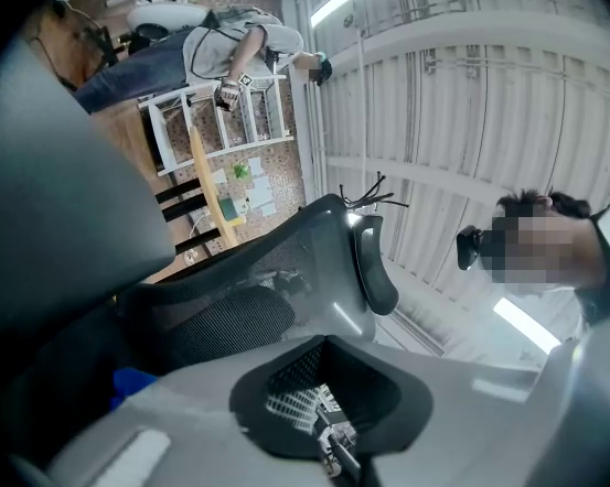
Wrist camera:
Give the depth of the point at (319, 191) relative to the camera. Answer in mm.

3096 millimeters

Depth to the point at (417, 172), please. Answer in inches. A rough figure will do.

60 inches

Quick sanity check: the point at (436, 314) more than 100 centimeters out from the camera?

Yes

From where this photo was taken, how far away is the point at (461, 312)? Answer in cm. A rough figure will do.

158 centimeters

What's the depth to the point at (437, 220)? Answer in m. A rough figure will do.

1.68 meters

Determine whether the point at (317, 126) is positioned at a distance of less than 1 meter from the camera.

No

